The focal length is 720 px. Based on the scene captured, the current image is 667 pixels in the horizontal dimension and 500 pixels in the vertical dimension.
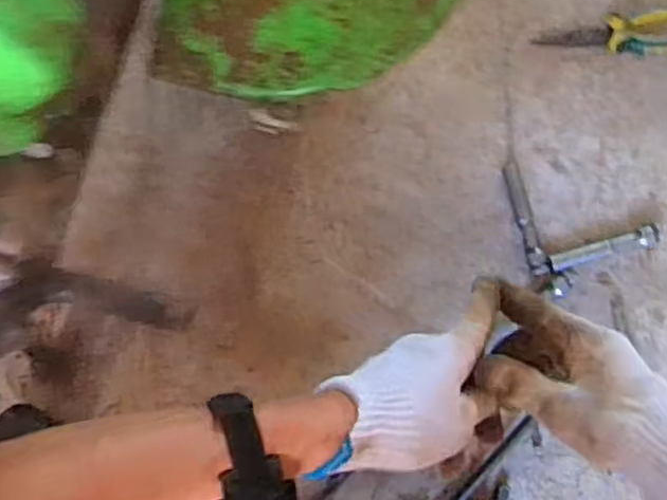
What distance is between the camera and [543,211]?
88.4 centimetres

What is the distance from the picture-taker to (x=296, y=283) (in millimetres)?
848

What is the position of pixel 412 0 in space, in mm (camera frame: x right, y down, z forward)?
(53, -168, 491)

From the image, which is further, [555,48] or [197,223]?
[555,48]

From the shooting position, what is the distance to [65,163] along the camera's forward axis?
474 mm

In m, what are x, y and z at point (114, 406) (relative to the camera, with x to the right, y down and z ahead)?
(-0.246, 0.176, 0.797)

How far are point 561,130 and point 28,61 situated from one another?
741 mm

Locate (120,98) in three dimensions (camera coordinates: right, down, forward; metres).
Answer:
(-0.247, -0.175, 0.831)

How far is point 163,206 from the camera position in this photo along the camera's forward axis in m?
0.853

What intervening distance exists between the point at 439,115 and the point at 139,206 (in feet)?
1.254

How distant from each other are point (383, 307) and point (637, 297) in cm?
30.8

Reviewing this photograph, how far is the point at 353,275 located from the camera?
33.47 inches

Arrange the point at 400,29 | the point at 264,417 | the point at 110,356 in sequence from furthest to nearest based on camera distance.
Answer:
the point at 110,356 → the point at 264,417 → the point at 400,29

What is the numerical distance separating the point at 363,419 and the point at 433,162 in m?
0.515

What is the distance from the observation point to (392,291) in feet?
2.806

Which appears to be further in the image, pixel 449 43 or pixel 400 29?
pixel 449 43

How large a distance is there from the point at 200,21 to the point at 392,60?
139mm

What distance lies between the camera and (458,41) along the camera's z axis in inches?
35.90

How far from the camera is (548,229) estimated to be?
0.878 meters

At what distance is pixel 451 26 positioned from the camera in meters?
0.914

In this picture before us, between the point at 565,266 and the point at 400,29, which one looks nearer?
the point at 400,29

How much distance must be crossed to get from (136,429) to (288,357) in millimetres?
426

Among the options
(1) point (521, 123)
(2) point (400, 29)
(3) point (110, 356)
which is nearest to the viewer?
(2) point (400, 29)
